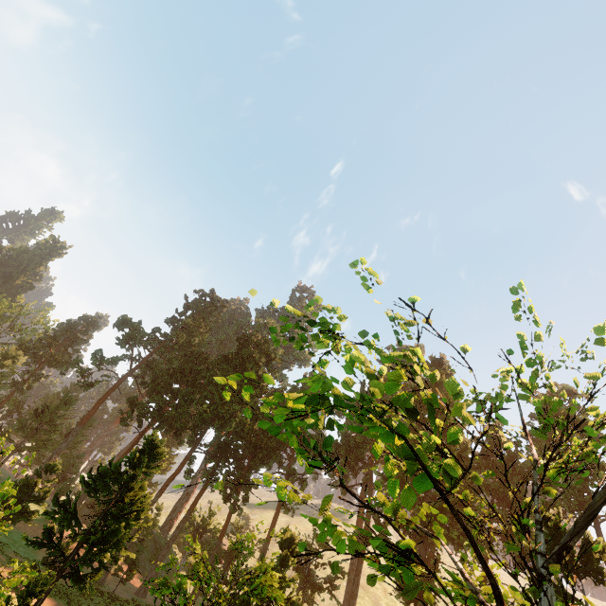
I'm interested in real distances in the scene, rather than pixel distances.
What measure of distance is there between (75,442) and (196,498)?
26475 mm

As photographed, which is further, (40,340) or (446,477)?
(40,340)

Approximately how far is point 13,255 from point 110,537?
8533 cm

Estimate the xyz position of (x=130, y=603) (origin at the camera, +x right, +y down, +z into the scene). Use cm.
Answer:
(-1436, 2498, 2517)

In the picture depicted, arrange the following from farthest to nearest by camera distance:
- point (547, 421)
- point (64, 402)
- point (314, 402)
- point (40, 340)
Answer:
1. point (40, 340)
2. point (64, 402)
3. point (547, 421)
4. point (314, 402)

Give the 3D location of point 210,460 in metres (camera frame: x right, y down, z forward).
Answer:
(-10.90, 18.62, 35.78)

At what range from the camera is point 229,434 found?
3962cm

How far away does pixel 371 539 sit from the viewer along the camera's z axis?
527 centimetres

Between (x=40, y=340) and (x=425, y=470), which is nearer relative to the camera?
(x=425, y=470)

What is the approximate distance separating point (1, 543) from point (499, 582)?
121 feet

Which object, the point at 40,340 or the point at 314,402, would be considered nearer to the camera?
the point at 314,402

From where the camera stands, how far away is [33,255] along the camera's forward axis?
74.6 m

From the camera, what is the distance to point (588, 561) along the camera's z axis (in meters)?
12.5

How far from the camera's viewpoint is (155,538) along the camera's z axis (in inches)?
1585

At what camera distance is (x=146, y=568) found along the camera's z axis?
3644 centimetres

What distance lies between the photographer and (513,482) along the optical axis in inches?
1182

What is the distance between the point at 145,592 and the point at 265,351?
91.9 feet

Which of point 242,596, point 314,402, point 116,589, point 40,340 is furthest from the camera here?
point 40,340

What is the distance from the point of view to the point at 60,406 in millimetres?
40719

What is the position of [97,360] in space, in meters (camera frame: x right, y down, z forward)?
(-27.97, 7.78, 41.16)

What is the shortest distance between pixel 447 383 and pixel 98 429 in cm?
8577

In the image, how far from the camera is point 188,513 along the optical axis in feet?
112

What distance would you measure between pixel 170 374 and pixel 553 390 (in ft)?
141
